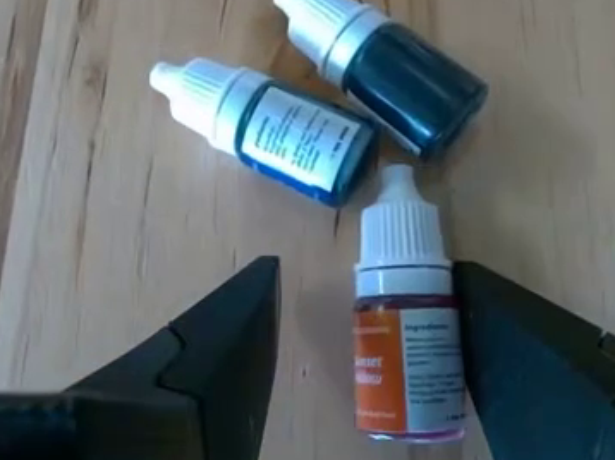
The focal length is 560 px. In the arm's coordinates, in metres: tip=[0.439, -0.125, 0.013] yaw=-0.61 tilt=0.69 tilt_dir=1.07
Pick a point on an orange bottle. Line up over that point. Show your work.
Orange bottle: pixel (407, 345)
Where the gripper would land: (378, 288)
Offset right in the picture ≈ 0.005 m
Offset up in the picture ≈ -0.012 m
Picture right, in the arm's axes = (cos(yaw), sin(yaw)) = (cos(-0.61), sin(-0.61)) = (0.820, -0.573)
Picture up, in the arm's axes = (-sin(yaw), cos(yaw)) = (0.573, 0.820)
Move = offset right × picture right + offset up × picture up = 0.005 × (0.820, -0.573) + (-0.012) × (0.573, 0.820) = (-0.003, -0.013) m
Target = tip + move = (0.439, -0.125) + (-0.003, -0.013) = (0.436, -0.138) m
Distance to move = √((-0.003)² + (-0.013)²) = 0.013 m
Lined up to begin with (within 0.02 m)? 0.013 < 0.02, so yes
